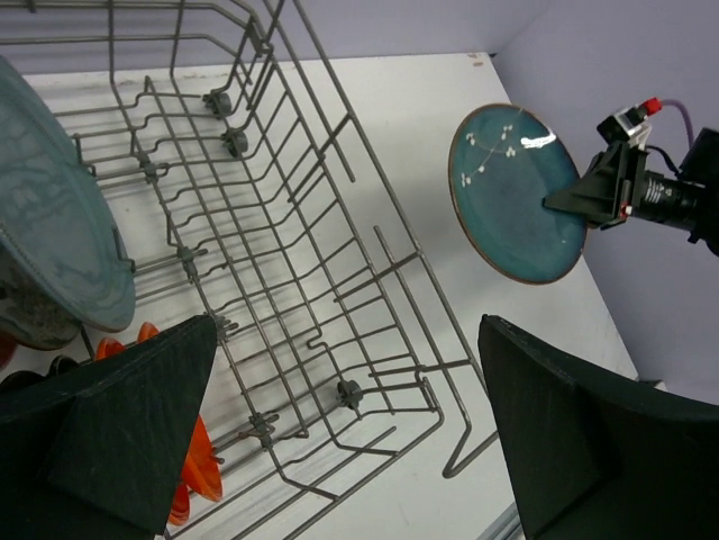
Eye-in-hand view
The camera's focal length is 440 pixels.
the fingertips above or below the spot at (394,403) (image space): Above.
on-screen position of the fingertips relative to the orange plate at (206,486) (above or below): Above.
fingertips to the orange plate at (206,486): 0.228 metres.
